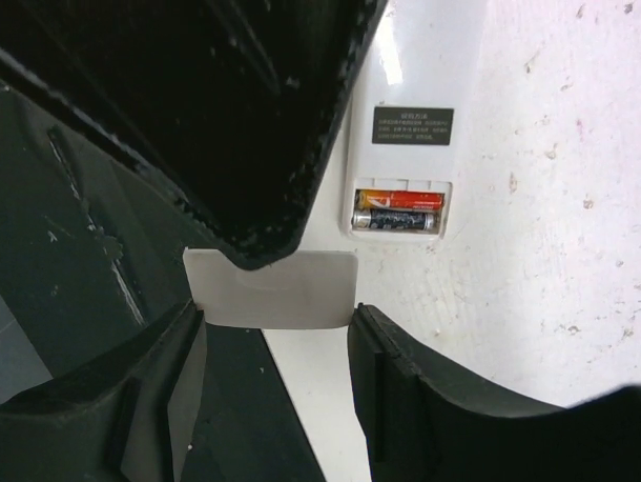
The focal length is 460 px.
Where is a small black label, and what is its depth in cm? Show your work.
Location: (405, 125)
Edge pixels: (373, 125), (451, 127)
Apparent size = √((451 − 373)² + (127 − 125)²) = 78 px
Physical size ≈ 3.7 cm
Depth = focal length × physical size ÷ apparent size = 460 × 3.7 ÷ 78 = 21.8 cm
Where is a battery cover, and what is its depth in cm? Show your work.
Location: (293, 295)
Edge pixels: (191, 288), (355, 291)
Apparent size = √((355 − 191)² + (291 − 288)²) = 164 px
Physical size ≈ 4.9 cm
Depth = focal length × physical size ÷ apparent size = 460 × 4.9 ÷ 164 = 13.7 cm
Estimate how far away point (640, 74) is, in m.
0.221
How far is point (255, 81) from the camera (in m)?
0.063
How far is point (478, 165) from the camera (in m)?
0.237
